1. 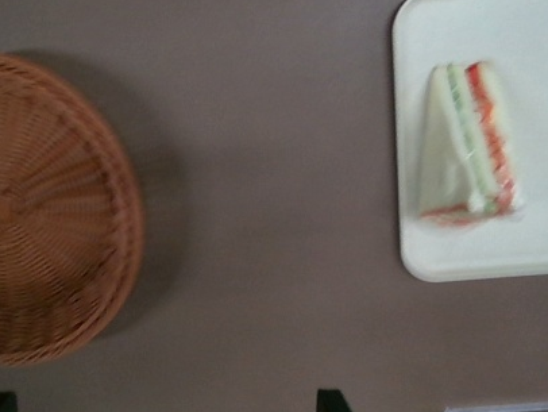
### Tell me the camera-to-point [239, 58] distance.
Approximately 46.7 centimetres.

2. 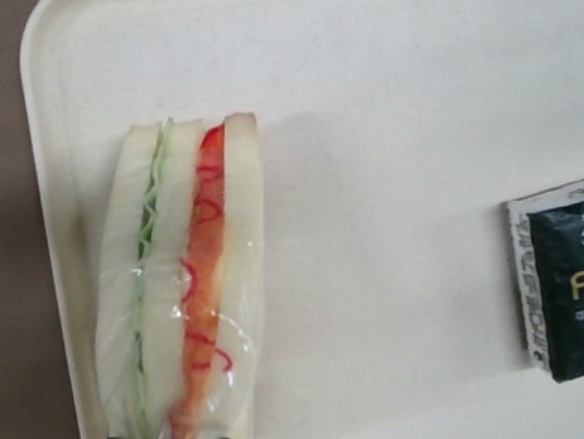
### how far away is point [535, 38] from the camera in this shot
Approximately 23.9 centimetres.

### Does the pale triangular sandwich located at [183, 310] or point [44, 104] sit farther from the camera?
Point [44, 104].

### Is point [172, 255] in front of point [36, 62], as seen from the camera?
Yes.

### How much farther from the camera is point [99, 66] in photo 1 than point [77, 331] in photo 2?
23.8 centimetres.

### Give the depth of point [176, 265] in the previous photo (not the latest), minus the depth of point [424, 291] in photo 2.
26.9 centimetres.

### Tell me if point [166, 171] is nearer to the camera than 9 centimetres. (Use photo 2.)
No.

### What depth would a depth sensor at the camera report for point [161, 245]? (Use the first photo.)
Approximately 51.3 centimetres.

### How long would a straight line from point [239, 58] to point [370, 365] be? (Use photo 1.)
Approximately 33.1 centimetres.

